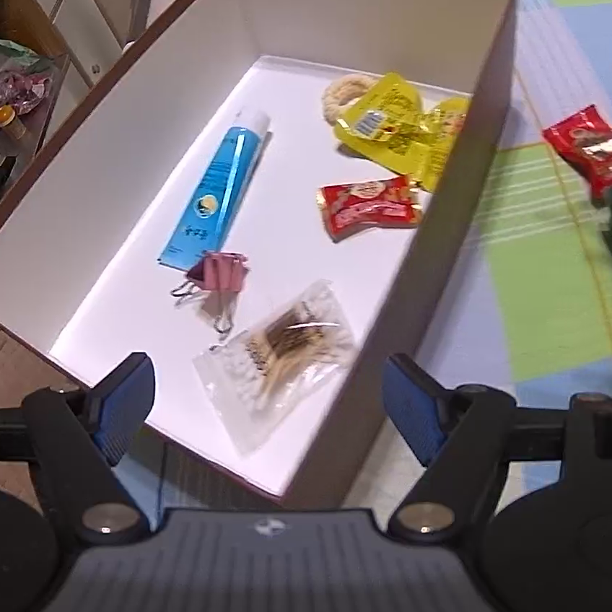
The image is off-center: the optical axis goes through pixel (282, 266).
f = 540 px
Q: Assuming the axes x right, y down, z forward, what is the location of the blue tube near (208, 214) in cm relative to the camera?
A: (-4.5, -1.3, 39.7)
